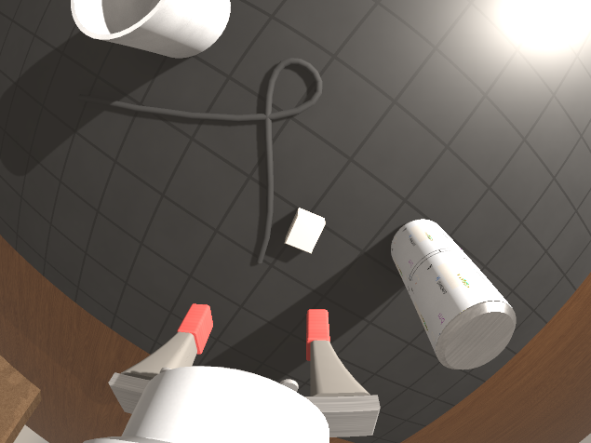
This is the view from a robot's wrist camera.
With the gripper as reference, the mug sits to the left.
With the gripper as reference, the can sits to the right.
With the gripper as reference, the block sits to the right.
With the gripper as reference, the spot at pixel (x=490, y=94) sits to the right.
With the gripper as reference, the spot at pixel (x=140, y=247) sits to the left.
